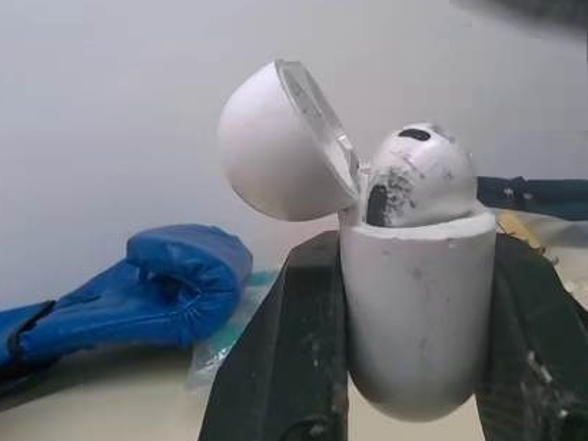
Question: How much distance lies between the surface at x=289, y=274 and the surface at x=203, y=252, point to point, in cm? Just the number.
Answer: 37

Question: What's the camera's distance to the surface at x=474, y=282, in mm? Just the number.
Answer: 70

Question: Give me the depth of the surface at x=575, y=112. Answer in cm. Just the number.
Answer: 81

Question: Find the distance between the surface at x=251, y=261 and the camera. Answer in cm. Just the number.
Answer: 53

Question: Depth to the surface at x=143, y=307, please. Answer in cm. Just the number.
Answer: 46

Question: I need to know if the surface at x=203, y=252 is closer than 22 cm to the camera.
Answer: no

